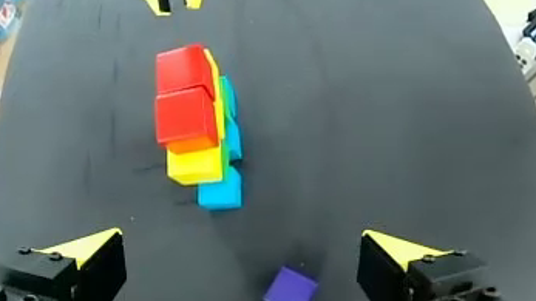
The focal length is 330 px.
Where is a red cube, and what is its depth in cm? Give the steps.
Pixel: (183, 113)
Edge pixels: (156, 124), (214, 116)
Size in the image = sqrt((214 - 156)^2 + (124 - 116)^2) = 59 px
Actual size ≈ 3.4 cm
Depth = focal length * actual size / size in the image = 330 * 3.4 / 59 = 19.0 cm
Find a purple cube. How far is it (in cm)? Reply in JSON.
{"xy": [292, 290], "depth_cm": 21.3}
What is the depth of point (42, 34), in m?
0.424
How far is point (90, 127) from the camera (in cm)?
33.8
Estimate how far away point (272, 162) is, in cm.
28.6
